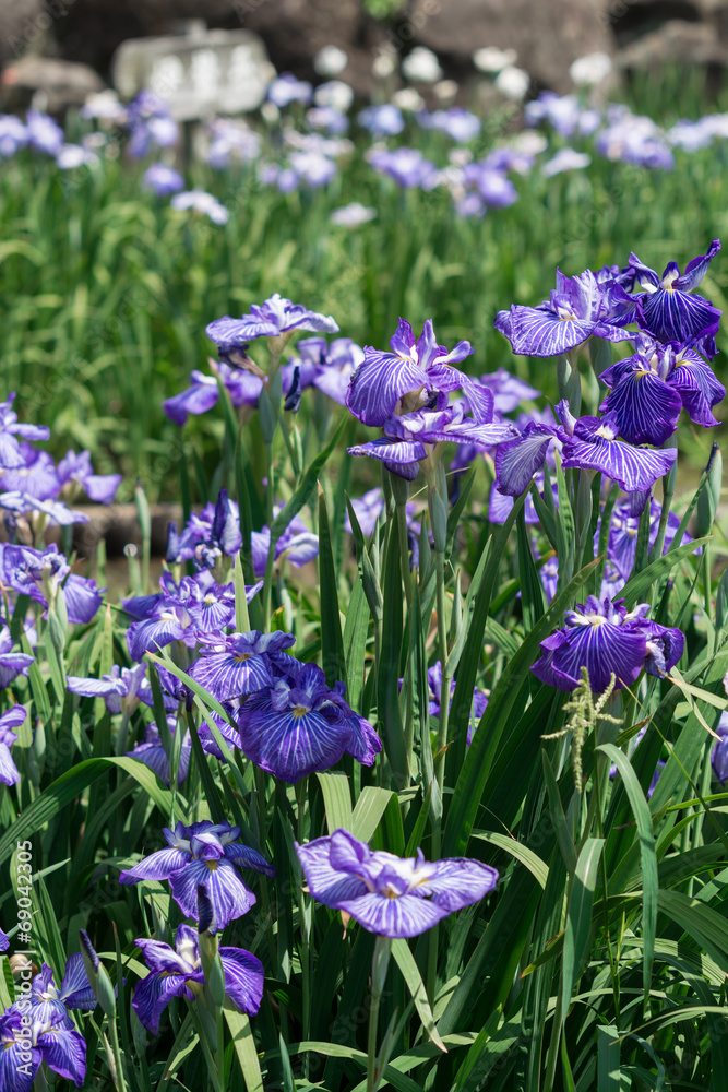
How far do you reckon the drooping iris petal @ (x=291, y=742) is from the purple iris flower @ (x=390, y=885)? -> 16.7 cm
Which is further off, the purple iris flower @ (x=390, y=885) or pixel (x=510, y=783)? -> pixel (x=510, y=783)
What distance separates pixel (x=262, y=746) from pixel (x=418, y=897)? -> 18.9 cm
Find the depth of pixel (x=418, y=897). -> 101.4 cm
